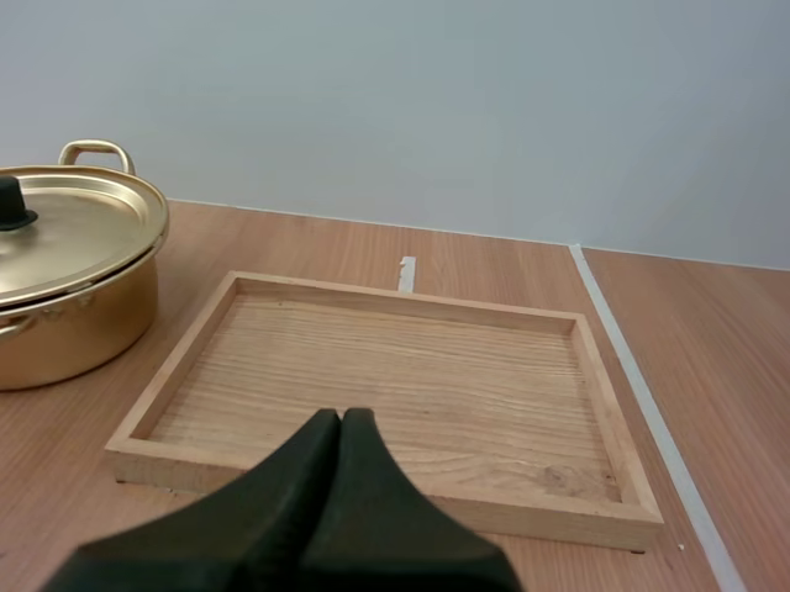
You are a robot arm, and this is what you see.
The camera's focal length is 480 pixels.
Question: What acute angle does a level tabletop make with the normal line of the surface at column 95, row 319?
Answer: Approximately 12°.

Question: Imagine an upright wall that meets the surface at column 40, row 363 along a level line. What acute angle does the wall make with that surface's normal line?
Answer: Approximately 79°.

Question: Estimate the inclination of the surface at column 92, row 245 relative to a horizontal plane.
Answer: Approximately 10°.

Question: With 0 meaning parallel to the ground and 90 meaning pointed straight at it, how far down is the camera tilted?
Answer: Approximately 35°.

